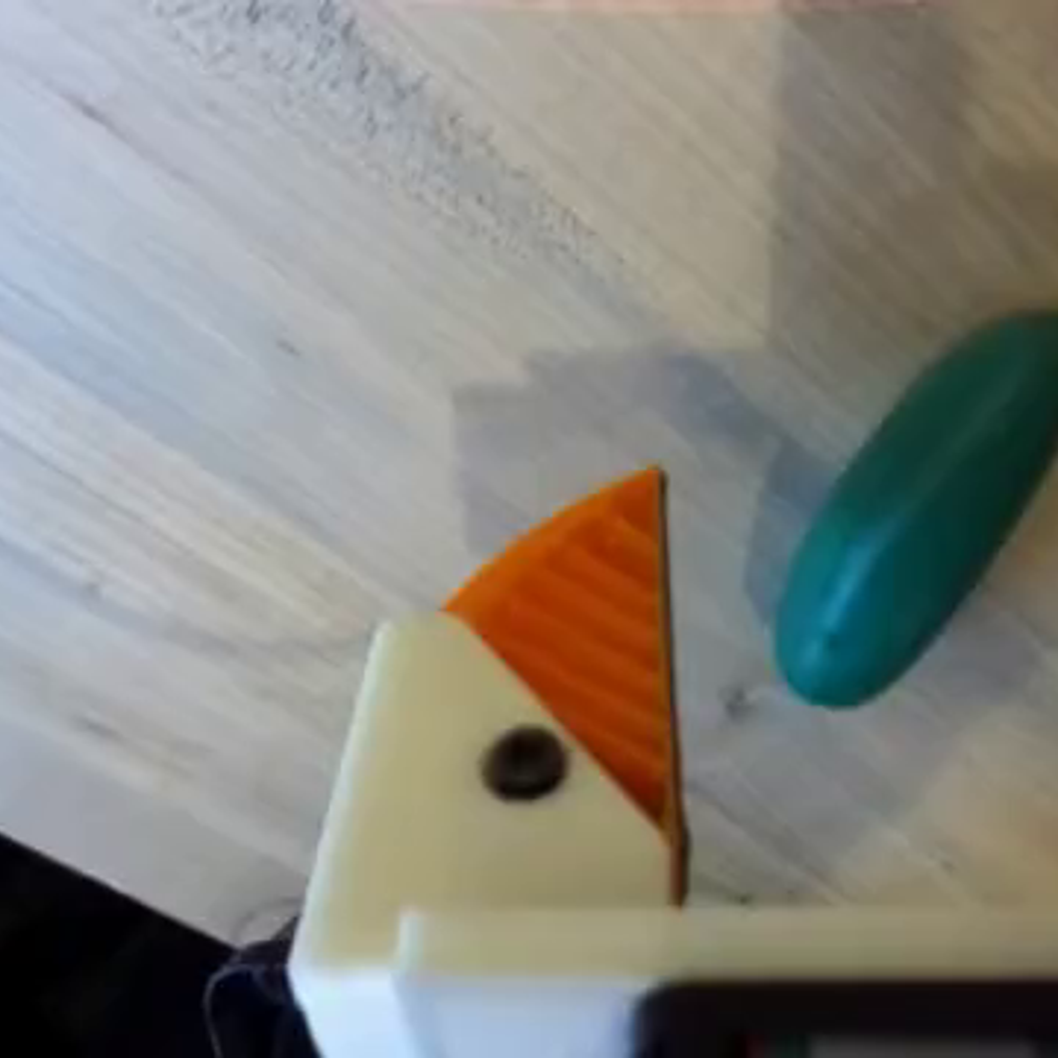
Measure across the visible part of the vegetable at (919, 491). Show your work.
Actual size: about 3.2 cm
Edges: (861, 448), (997, 550)
Apparent size = sqrt((997 - 861)^2 + (550 - 448)^2) = 170 px
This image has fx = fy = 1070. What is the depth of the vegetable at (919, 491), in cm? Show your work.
Distance = focal length * actual size / apparent size = 1070 * 3.2 / 170 = 20.1 cm
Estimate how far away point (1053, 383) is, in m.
0.194
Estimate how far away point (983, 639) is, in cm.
23.6
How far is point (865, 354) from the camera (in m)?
0.211
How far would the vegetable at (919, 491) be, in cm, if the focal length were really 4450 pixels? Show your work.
Distance = focal length * actual size / apparent size = 4450 * 3.2 / 170 = 83.8 cm
